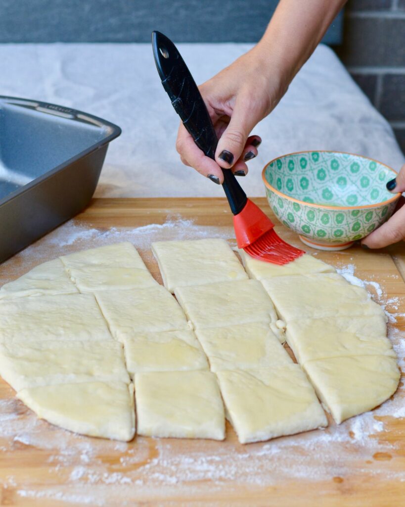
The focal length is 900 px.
> How much extra depth does the point at <151, 132> have over the pastry brush at <206, 141>? [cm] No need to be exact. Say it as you would aloud.
Twenty-eight centimetres
> In this image, which is closer: the square of cut dough at <318, 297> or the green and white patterned bowl at <329, 195>?
The square of cut dough
> For the point at <161, 60> and the point at <312, 20>, whose distance to the camera is larger?
The point at <312, 20>
> What's the camera depth reading for the red silicone brush head at <261, 236>? [cm] No need to be exact. Say it as you would aloud.
Seventy-four centimetres
> For this image, determine the depth of the point at <324, 120>. [cm] No need to be exact. Say it as you would aloud.
One hundred two centimetres
